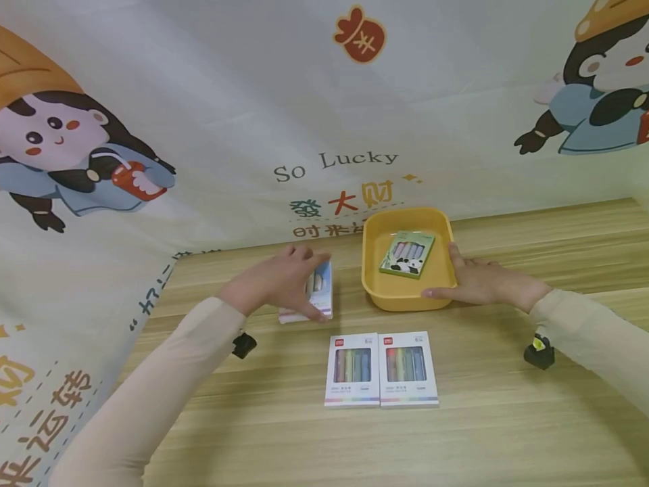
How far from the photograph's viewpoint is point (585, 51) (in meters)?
0.398

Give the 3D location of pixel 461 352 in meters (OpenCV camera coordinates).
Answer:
(0.204, 0.180, 0.505)

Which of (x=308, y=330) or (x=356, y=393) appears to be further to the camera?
(x=308, y=330)

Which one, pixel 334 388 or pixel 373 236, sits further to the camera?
pixel 373 236

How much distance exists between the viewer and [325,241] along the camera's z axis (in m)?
0.780

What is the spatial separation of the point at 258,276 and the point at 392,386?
0.834 feet

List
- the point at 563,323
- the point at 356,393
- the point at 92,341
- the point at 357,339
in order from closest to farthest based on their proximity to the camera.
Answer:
the point at 563,323
the point at 356,393
the point at 357,339
the point at 92,341

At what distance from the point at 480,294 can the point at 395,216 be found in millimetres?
267

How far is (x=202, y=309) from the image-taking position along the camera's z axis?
404mm

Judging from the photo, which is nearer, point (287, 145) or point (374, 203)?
point (287, 145)

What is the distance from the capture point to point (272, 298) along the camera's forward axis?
0.451 metres

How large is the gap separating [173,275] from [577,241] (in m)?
0.827

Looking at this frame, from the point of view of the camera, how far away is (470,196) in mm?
666

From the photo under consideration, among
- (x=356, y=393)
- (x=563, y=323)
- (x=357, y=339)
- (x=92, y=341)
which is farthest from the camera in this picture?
(x=92, y=341)

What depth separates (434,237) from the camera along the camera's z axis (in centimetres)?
68.9

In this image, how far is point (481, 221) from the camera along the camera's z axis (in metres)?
0.727

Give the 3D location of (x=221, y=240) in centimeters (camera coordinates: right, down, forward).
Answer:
(-22.8, -0.7, 80.1)

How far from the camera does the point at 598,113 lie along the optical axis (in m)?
0.470

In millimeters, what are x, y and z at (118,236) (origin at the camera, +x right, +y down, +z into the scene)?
(-393, -15, 701)

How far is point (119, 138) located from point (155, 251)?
302 millimetres

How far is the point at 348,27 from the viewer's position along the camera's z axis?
15.39 inches

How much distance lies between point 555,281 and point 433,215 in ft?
0.800

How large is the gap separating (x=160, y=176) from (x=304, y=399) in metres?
0.477
